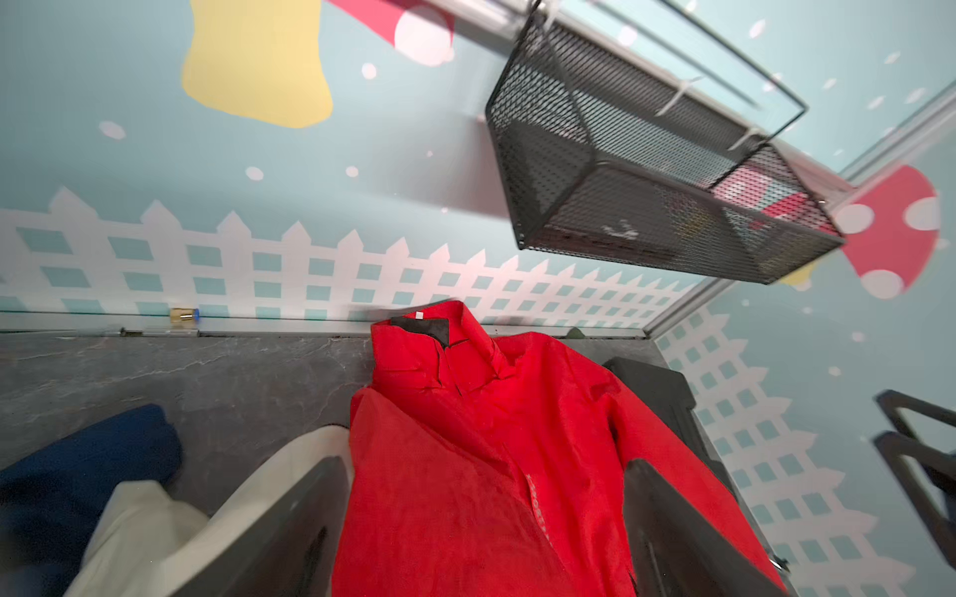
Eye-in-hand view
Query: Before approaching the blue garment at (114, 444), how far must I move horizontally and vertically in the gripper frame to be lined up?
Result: 0.319 m left, 0.155 m down
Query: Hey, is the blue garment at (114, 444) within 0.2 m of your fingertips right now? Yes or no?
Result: no
